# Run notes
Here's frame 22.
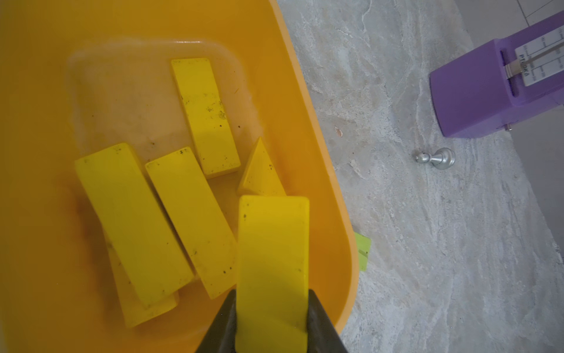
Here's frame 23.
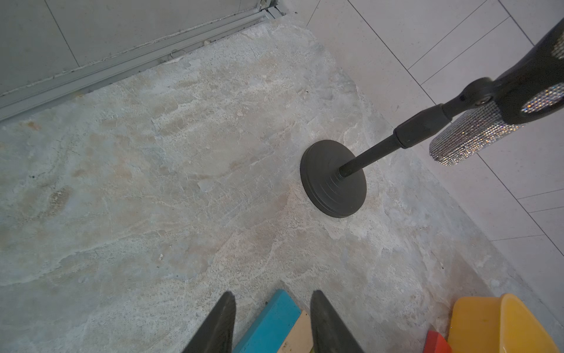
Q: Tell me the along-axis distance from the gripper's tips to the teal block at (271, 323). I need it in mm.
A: 50
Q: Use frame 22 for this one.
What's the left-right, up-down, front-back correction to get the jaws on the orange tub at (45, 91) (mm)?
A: 135 left, then 82 up, then 66 forward
